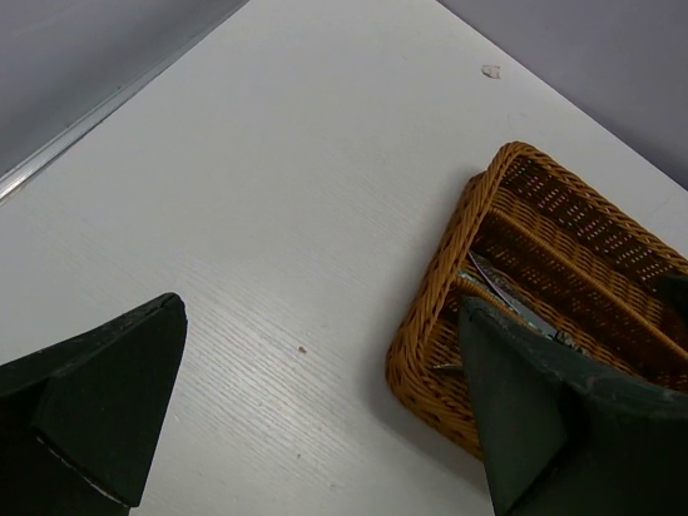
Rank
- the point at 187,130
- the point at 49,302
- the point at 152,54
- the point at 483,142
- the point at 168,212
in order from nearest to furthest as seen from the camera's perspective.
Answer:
1. the point at 49,302
2. the point at 168,212
3. the point at 187,130
4. the point at 152,54
5. the point at 483,142

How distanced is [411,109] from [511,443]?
486 mm

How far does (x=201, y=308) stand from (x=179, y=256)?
1.86 inches

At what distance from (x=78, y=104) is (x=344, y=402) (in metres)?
0.354

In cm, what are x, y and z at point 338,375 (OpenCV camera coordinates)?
(-0.4, 9.5, 40.2)

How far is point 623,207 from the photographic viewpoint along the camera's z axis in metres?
0.605

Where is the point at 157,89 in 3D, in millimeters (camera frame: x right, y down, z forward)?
(-172, -155, 445)

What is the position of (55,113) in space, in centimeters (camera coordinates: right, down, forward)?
(-25.1, -12.6, 41.9)

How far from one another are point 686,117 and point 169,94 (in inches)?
23.88

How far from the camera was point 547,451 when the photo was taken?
0.284ft

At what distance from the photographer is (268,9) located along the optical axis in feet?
1.733

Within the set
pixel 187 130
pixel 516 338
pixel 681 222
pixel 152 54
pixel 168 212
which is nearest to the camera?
pixel 516 338

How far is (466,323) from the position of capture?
139mm

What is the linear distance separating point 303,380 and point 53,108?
314 millimetres

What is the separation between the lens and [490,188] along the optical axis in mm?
456

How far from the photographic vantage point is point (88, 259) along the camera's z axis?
0.369 meters

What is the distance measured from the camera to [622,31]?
0.567 m

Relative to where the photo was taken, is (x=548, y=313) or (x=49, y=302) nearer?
(x=49, y=302)

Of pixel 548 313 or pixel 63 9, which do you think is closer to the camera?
pixel 63 9

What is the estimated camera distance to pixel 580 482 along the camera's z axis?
0.075 meters

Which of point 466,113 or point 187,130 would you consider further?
point 466,113

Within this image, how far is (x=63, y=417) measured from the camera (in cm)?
8.3

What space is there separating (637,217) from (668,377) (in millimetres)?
213
